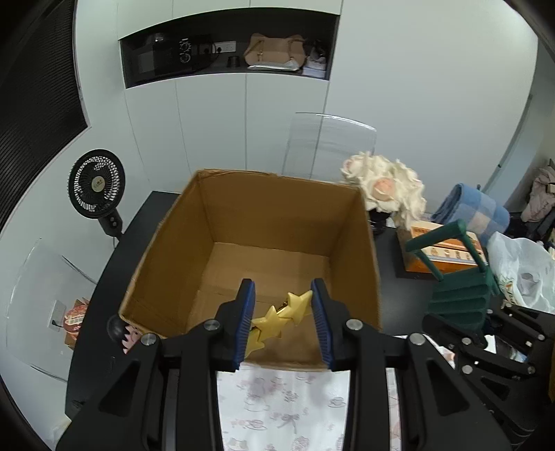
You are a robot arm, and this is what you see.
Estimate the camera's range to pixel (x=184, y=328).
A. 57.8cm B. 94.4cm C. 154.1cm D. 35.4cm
D. 35.4cm
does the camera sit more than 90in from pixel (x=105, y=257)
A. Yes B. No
B. No
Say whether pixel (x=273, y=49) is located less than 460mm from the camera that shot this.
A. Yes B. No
B. No
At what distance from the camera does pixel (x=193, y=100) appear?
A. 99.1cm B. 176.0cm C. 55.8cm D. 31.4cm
A. 99.1cm
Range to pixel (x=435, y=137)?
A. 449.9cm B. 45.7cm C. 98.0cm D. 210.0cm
C. 98.0cm
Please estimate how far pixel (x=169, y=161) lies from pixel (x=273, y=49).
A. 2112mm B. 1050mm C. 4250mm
B. 1050mm
